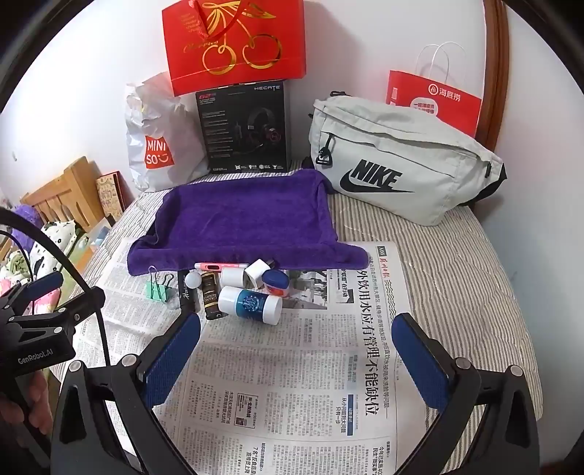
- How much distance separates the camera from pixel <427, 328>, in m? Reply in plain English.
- The z-distance from the camera to pixel <427, 328> is 0.251 meters.
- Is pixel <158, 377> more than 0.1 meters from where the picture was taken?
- no
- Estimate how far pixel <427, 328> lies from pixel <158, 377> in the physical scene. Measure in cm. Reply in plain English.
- The 3D distance between pixel <158, 377> and pixel <427, 328> comes to 30.1 centimeters.
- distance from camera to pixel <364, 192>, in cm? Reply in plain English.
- The z-distance from the camera to pixel <364, 192> is 41.6 centimeters.
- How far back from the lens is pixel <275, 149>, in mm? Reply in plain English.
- The estimated depth of pixel <275, 149> from the camera is 499 millimeters.
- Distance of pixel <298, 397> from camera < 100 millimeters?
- no
